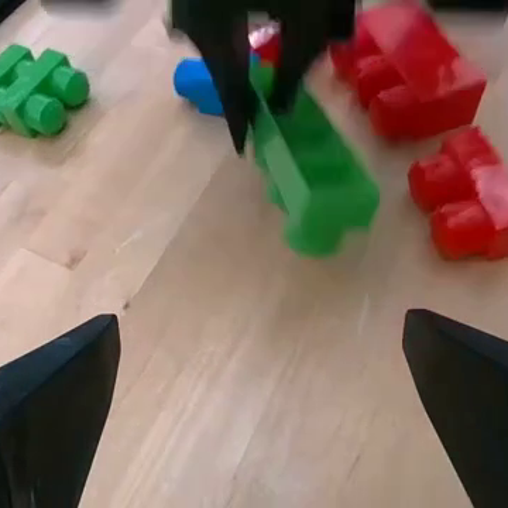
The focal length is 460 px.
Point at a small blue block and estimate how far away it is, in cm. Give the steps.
Position in the image: (192, 82)
Opposite edges: (184, 60), (204, 113)
Size in pixels = √((204 - 184)² + (113 - 60)²) = 57 px
Physical size ≈ 3.8 cm
Depth = focal length · physical size / size in pixels = 460 · 3.8 / 57 = 30.7 cm
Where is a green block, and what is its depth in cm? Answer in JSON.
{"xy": [20, 93], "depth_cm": 33.6}
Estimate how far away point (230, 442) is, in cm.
21.3
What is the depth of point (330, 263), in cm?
25.0
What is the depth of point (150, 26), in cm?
40.1
